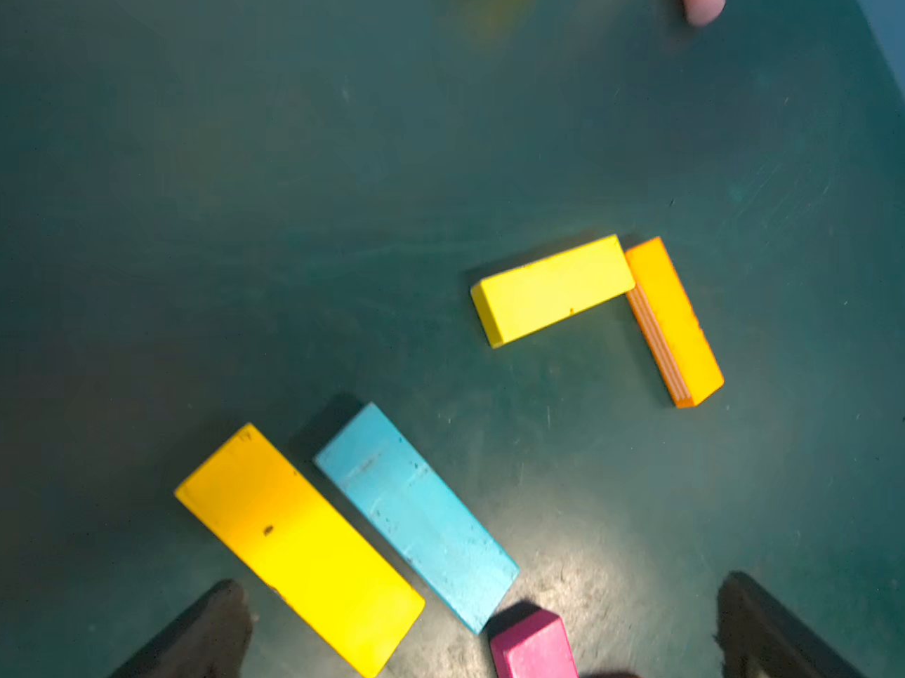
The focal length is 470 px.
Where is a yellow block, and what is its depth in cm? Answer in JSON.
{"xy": [245, 492], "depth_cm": 15.8}
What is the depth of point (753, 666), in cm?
7.4
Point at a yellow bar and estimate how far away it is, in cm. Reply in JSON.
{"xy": [661, 304], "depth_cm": 24.9}
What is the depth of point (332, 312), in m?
0.193
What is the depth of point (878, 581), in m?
0.295
